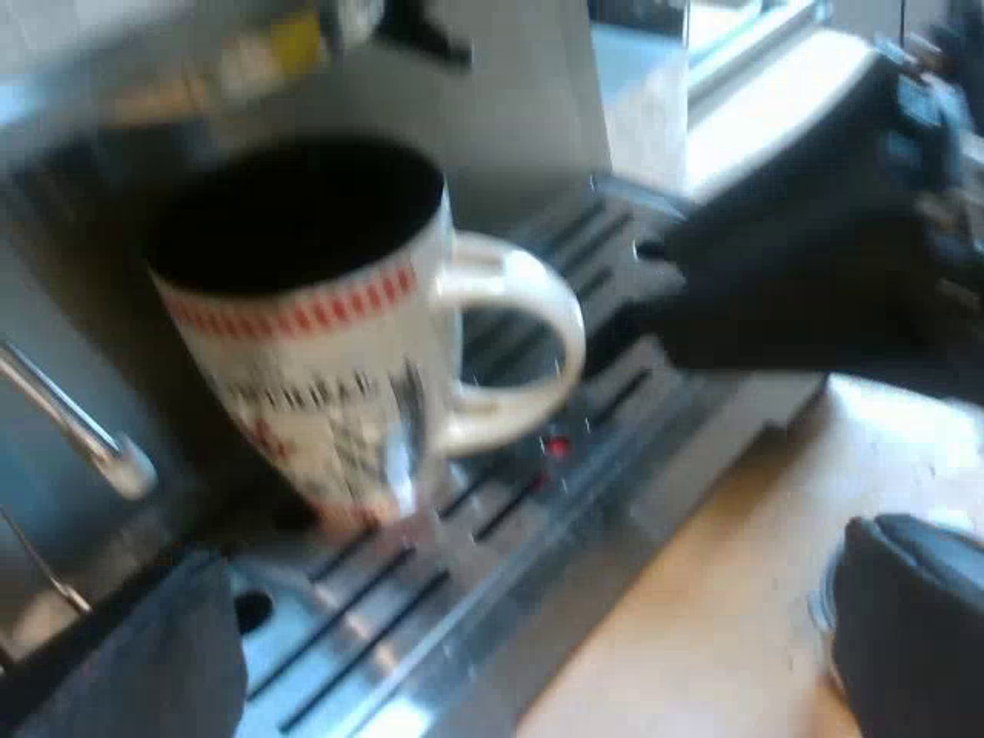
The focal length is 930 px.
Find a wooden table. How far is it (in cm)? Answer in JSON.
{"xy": [723, 614], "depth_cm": 32.8}
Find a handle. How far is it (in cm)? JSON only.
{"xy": [531, 346], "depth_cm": 35.7}
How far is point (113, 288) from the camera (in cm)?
27.6
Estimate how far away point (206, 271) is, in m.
0.24
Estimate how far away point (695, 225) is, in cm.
23.4
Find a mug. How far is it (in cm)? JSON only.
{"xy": [331, 346], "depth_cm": 23.4}
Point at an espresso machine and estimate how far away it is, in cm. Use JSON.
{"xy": [523, 93], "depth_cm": 38.5}
